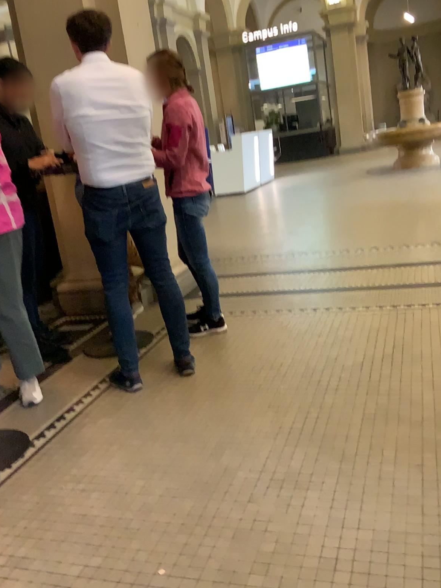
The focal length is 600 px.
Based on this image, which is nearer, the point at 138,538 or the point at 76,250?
the point at 138,538

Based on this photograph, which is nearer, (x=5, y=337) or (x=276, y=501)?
(x=276, y=501)

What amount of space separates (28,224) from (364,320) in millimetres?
2612

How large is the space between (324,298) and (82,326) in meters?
1.63

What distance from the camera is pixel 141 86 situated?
109 inches

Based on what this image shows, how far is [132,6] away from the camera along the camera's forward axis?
4386 millimetres

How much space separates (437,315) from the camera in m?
3.38

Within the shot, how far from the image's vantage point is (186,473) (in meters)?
2.18

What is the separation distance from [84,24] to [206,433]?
1.88m

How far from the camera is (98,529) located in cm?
193

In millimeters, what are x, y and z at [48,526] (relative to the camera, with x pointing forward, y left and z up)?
(1979, 558, -754)

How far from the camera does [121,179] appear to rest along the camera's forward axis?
2.78 metres

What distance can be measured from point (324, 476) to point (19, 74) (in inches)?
106

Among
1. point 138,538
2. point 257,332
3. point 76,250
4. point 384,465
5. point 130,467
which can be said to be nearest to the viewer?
point 138,538

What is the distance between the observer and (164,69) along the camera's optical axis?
125 inches

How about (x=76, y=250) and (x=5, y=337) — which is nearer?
(x=5, y=337)

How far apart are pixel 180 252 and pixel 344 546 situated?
2.15 m

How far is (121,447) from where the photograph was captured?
2424 millimetres

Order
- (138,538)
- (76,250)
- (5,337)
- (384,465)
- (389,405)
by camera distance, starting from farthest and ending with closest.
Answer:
(76,250) > (5,337) > (389,405) > (384,465) > (138,538)

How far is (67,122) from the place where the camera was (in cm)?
270

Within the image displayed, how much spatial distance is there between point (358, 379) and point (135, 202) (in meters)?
1.32

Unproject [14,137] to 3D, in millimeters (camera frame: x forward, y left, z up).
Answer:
(3315, 1152, 876)

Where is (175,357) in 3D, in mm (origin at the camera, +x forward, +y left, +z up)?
(3056, 229, -320)
